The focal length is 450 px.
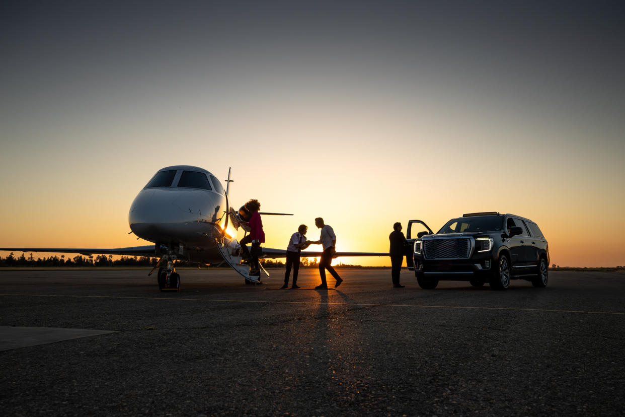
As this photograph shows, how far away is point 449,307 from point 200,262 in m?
8.89

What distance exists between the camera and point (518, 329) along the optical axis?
478 centimetres

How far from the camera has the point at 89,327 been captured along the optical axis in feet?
15.6

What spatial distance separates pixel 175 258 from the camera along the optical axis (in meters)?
10.7

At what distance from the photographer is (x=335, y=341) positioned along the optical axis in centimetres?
397

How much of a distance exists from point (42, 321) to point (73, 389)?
10.6 feet

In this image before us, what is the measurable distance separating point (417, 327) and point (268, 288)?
7.75 meters

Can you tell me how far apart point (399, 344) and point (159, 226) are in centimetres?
705

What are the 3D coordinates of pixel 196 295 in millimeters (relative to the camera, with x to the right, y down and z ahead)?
(-2370, 1774, 9219)

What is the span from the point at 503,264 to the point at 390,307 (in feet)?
20.0

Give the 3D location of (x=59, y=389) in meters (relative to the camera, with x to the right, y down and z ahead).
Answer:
(-1.40, 1.00, 2.50)

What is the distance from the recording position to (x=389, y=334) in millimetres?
4371

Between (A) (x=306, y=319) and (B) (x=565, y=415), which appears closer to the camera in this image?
(B) (x=565, y=415)

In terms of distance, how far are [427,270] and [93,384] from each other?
10.2 m

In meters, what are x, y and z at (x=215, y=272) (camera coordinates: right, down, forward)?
(-7.53, 4.95, 35.06)

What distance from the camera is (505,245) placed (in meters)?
11.7

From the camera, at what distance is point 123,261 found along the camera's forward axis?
5809cm

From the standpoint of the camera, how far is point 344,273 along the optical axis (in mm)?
30078

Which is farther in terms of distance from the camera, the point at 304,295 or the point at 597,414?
the point at 304,295

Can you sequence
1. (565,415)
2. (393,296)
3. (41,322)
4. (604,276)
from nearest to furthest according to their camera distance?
(565,415), (41,322), (393,296), (604,276)

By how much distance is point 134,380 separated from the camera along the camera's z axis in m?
2.68

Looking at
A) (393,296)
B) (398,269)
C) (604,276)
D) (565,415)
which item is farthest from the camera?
(604,276)

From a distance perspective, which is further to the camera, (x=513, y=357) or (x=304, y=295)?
(x=304, y=295)
